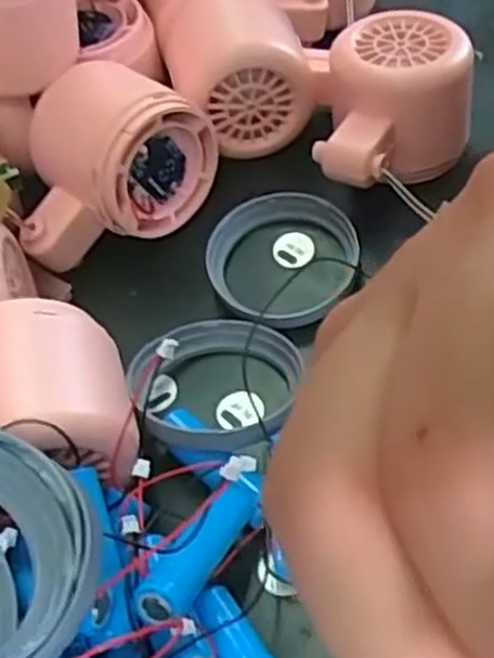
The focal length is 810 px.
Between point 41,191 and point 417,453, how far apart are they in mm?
288

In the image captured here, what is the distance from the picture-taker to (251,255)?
12.93 inches

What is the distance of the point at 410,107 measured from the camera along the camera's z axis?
0.31 meters

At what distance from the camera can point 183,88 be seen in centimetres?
33.2

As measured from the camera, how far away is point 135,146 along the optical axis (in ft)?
0.99

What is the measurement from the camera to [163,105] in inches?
11.94

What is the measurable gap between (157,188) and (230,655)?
17.6 cm

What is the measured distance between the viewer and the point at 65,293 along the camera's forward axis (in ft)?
1.06

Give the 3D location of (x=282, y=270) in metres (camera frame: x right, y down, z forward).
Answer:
(0.014, -0.024, 0.323)

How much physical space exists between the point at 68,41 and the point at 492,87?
19.2 cm

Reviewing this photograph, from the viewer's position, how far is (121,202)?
31.2cm

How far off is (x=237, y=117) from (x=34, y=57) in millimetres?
83

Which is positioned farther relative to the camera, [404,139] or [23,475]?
[404,139]

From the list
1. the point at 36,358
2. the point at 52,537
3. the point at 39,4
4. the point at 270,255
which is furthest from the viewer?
the point at 270,255

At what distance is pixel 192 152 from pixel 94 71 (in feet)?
0.16

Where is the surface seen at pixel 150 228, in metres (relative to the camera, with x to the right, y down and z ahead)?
(-0.038, -0.040, 0.326)

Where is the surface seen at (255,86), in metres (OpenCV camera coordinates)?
(0.004, -0.100, 0.334)

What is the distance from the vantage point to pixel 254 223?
331 millimetres

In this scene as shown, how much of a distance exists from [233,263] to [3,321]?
0.10 metres

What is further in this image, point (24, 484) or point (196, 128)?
point (196, 128)

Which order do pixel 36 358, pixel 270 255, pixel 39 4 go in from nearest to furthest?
1. pixel 36 358
2. pixel 39 4
3. pixel 270 255

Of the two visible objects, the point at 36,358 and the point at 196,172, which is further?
the point at 196,172

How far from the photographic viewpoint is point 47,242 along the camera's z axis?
0.32m
